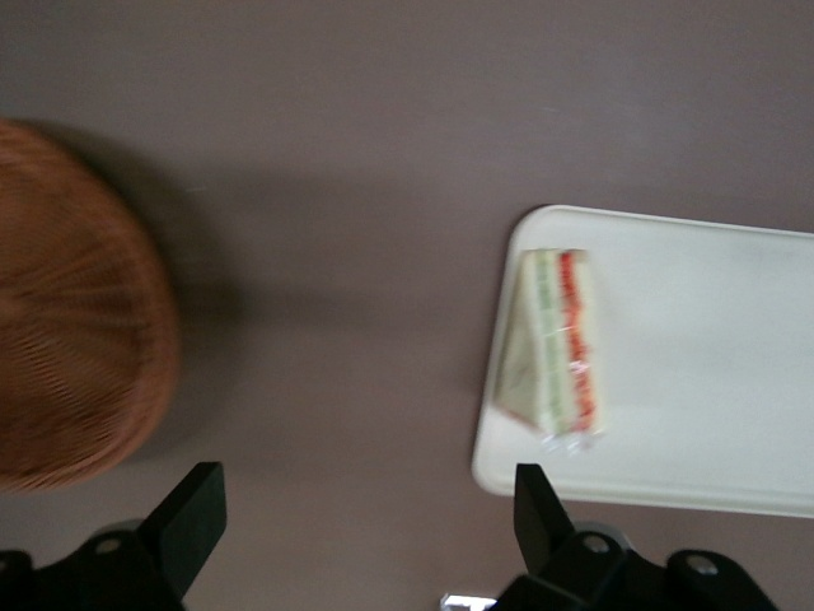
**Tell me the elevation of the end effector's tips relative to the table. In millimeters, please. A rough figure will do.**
approx. 252 millimeters

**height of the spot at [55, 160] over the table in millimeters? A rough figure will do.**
approx. 56 millimeters

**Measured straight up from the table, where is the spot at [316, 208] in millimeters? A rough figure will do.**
approx. 0 millimeters

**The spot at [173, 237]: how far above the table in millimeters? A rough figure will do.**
approx. 0 millimeters

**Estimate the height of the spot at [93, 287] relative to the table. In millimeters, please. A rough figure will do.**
approx. 17 millimeters

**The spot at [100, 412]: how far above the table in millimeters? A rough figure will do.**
approx. 19 millimeters

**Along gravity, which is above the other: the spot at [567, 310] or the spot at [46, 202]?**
the spot at [567, 310]

